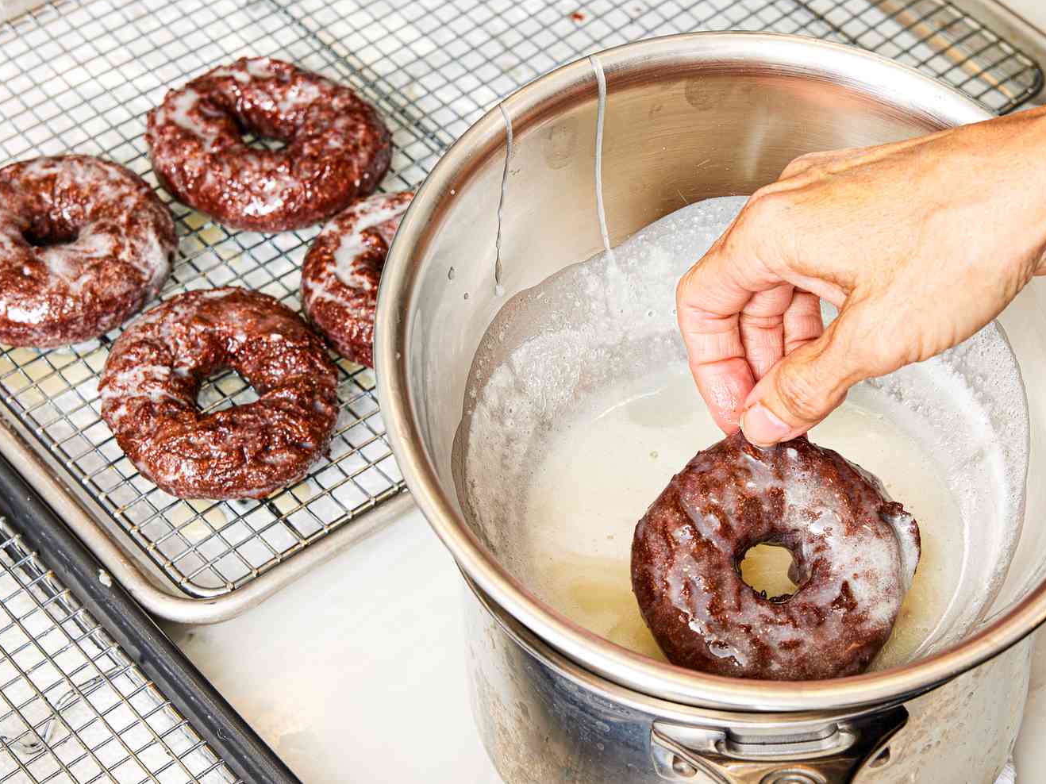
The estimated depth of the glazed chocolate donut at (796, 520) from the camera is 55.4 cm.
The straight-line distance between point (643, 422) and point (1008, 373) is 12.0 cm.
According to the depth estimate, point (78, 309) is 69.7 cm from the camera.
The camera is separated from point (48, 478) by 66.4 cm.
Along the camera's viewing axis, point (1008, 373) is 58.3 cm out.
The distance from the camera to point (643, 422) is 62.7 cm.
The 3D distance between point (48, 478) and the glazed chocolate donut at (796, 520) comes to 27.1 cm.
